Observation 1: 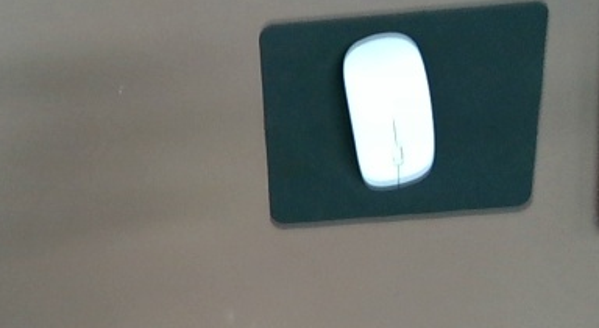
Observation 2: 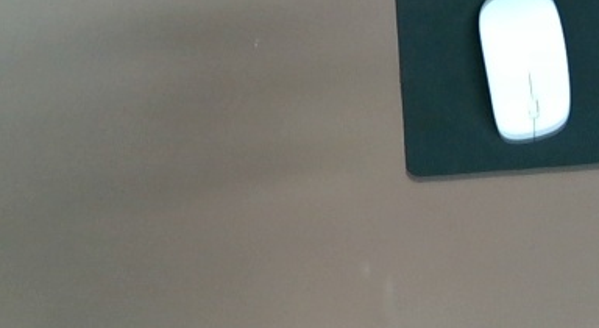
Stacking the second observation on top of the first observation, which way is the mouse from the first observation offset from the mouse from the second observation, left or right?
left
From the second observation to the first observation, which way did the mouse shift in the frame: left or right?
left
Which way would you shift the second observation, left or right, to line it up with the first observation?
left
